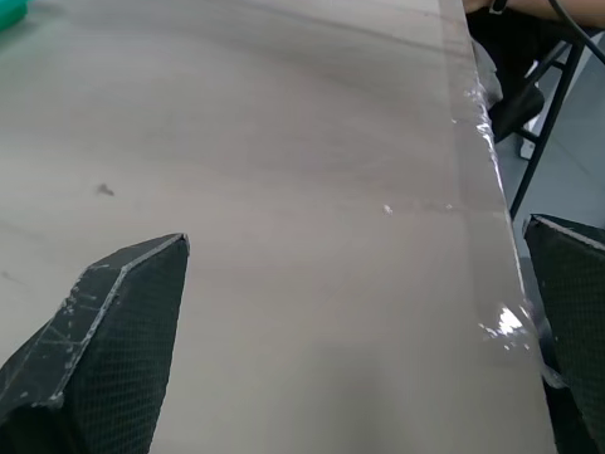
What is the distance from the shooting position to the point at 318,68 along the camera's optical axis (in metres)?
0.31

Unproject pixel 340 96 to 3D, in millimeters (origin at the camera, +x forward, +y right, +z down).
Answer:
(288, 22, -76)

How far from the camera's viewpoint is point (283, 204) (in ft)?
0.71

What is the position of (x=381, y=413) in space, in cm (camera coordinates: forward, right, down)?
(15.0, 2.4, 5.6)

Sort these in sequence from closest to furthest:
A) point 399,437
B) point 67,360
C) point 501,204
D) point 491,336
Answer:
point 67,360 < point 399,437 < point 491,336 < point 501,204

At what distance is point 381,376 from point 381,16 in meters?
0.31

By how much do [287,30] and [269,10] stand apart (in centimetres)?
3.3

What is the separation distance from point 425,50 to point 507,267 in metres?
0.20

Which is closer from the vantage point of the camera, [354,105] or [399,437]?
[399,437]

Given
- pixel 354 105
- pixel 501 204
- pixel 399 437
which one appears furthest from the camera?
pixel 354 105

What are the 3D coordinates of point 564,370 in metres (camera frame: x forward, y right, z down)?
(0.086, 0.046, 0.025)

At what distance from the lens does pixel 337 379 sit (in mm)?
156

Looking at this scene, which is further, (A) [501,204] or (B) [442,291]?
(A) [501,204]

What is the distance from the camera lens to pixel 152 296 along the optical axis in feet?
0.27

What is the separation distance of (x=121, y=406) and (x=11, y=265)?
0.438 feet

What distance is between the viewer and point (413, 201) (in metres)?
0.23

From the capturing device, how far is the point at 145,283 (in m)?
0.08

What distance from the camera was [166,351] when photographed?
89 millimetres

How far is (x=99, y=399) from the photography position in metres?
0.06

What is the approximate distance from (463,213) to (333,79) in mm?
124

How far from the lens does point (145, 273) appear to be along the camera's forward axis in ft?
0.26

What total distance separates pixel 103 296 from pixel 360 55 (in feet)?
0.97

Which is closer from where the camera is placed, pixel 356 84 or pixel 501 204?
pixel 501 204
